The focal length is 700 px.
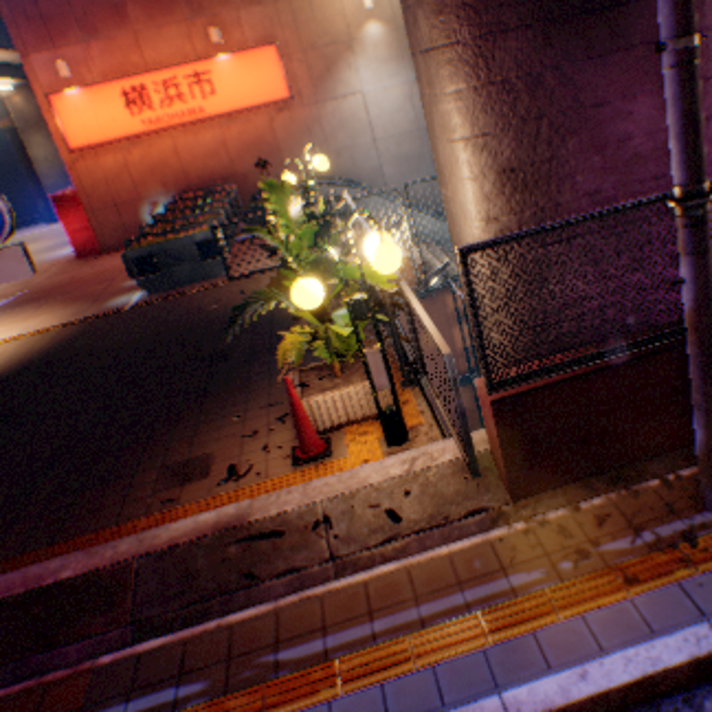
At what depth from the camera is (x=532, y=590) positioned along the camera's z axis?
15.9 feet

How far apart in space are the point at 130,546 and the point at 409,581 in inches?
104

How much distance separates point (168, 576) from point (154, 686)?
1052mm

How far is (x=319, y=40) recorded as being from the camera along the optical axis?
21785 mm

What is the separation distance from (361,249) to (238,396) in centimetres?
268

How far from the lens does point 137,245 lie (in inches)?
618

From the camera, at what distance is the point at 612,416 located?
18.3 feet

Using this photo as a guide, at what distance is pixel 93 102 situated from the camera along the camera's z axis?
856 inches

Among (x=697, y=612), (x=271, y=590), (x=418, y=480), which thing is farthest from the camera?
(x=418, y=480)

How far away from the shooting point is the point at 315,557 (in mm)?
5801

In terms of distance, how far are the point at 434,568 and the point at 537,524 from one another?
0.90 metres

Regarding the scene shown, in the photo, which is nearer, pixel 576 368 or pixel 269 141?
pixel 576 368

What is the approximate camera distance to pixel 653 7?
19.9 ft

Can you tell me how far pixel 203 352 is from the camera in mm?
11325

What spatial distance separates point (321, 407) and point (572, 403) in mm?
2810

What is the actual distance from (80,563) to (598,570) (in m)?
4.41

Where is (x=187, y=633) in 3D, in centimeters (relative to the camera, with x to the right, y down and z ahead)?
(-123, 212, 553)

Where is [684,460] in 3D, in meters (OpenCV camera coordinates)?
(2.79, 0.89, 5.62)

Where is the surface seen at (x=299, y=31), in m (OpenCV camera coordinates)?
(-1.53, -9.74, 21.67)

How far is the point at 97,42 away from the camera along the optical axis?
21.4 m

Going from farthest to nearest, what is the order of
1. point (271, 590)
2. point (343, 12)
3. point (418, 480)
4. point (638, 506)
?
1. point (343, 12)
2. point (418, 480)
3. point (271, 590)
4. point (638, 506)

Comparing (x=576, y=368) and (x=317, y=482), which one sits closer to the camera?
(x=576, y=368)
